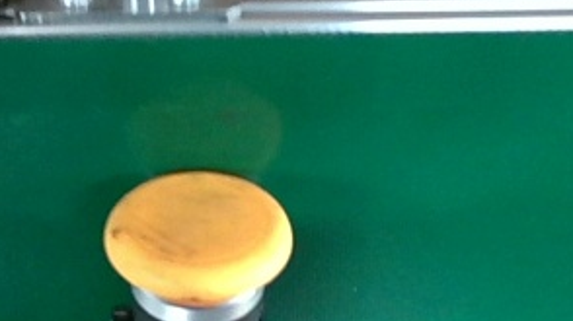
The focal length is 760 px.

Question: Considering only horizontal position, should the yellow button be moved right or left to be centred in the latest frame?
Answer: right

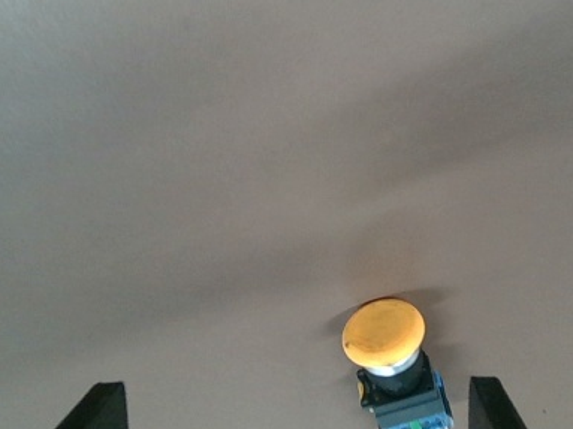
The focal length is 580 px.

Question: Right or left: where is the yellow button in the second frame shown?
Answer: right

